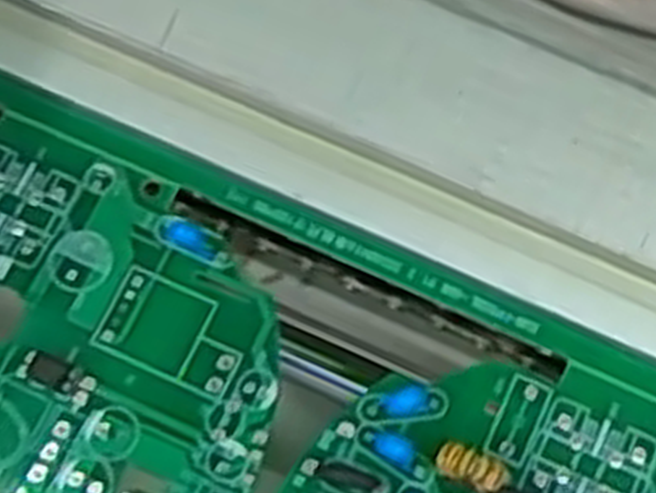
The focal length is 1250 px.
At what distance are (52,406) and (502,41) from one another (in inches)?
3.72

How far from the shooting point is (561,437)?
0.660 ft

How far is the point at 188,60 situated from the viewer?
0.21 metres

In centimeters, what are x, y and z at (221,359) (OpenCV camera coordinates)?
(-1.7, 1.8, 20.8)

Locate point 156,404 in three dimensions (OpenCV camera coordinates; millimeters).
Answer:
(-27, 25, 207)

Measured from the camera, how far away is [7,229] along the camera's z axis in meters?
0.22

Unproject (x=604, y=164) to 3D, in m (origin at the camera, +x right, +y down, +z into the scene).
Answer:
(0.045, -0.013, 0.200)

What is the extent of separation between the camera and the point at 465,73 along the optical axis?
0.21 meters

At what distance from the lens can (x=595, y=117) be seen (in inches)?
7.94

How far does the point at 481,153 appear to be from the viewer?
0.20 m

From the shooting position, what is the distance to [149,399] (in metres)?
0.21

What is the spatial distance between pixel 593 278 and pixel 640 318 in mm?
10

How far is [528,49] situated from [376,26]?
2.6 centimetres

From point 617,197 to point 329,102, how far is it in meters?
0.05

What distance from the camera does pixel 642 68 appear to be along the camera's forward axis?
0.20 m

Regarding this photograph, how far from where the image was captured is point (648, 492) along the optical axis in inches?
7.78

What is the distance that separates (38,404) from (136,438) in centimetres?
1.7

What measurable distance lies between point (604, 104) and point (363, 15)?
43 millimetres
